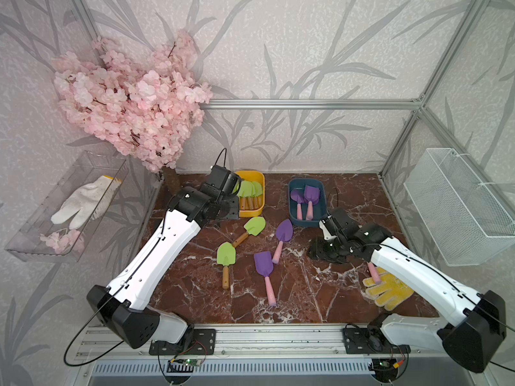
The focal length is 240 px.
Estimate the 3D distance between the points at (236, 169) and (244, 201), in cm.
25.4
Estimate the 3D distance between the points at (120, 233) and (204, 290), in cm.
42.5
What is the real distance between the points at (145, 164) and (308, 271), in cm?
74.7
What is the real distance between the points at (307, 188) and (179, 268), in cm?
65.7
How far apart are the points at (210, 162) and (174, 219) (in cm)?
80.3
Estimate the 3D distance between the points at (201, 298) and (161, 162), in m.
0.510
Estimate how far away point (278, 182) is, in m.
1.200
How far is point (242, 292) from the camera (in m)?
0.853
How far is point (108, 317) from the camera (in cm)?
43.8
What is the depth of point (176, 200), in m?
0.484
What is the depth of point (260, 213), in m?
1.051
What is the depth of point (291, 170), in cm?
127.0
